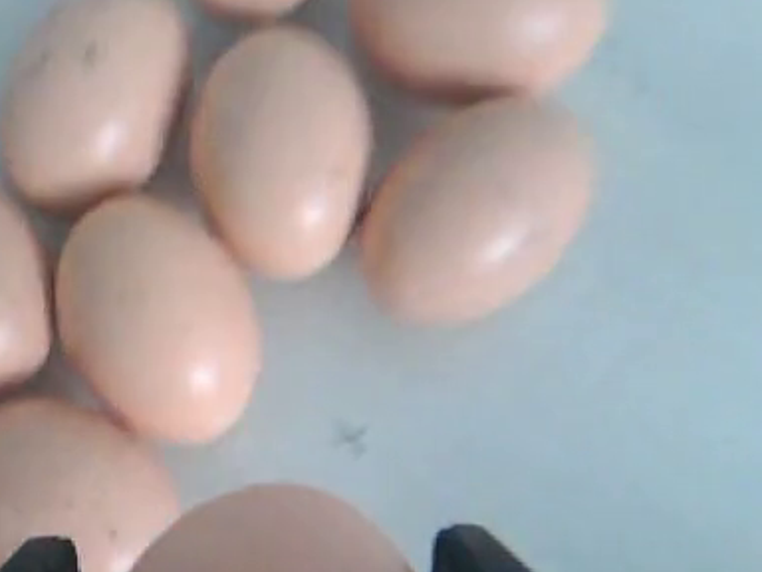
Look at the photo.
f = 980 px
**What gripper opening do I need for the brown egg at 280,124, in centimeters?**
I'd put it at 4 centimeters.

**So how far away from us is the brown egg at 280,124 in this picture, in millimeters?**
About 213 millimeters.

